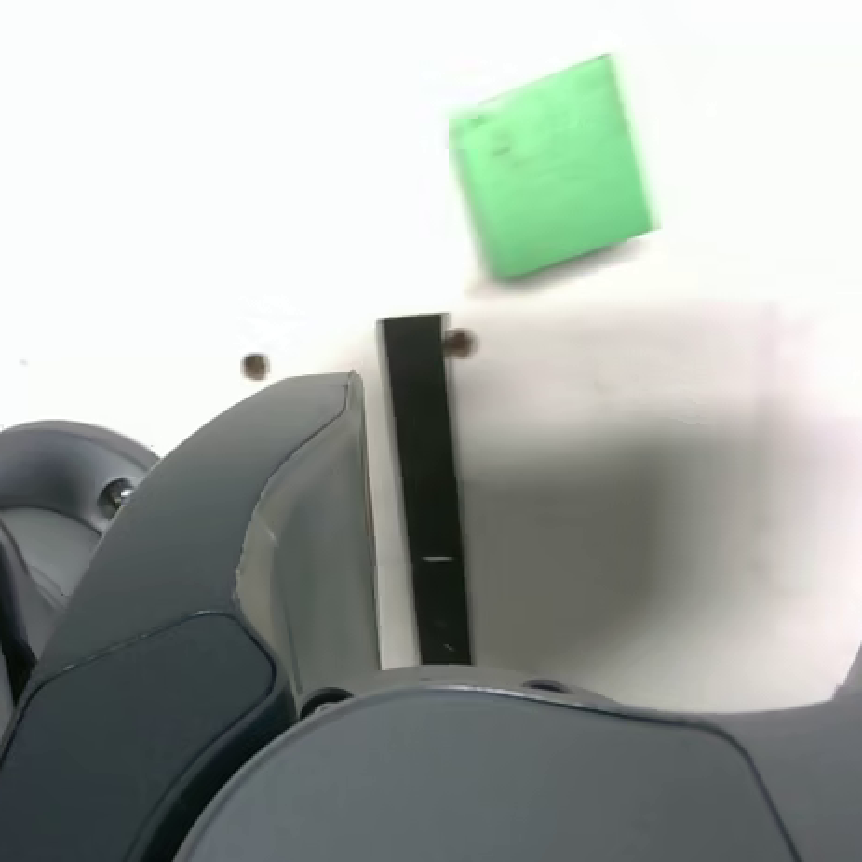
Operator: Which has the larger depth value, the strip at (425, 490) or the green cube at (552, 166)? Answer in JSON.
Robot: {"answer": "strip"}
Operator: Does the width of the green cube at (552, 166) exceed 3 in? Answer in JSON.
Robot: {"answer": false}
